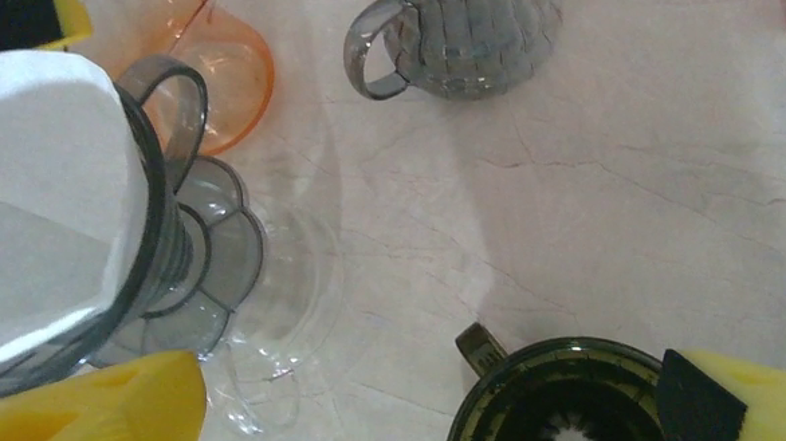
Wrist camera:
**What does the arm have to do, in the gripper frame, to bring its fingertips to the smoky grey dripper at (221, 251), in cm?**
9 centimeters left, 5 centimeters down, 12 centimeters forward.

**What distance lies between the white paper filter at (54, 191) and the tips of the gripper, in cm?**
12 centimeters.

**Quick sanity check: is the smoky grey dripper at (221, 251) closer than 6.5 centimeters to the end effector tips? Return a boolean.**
False

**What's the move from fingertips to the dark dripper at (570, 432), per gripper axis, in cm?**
7 centimeters right, 16 centimeters down, 11 centimeters forward.

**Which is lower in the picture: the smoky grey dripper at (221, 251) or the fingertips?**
The fingertips.

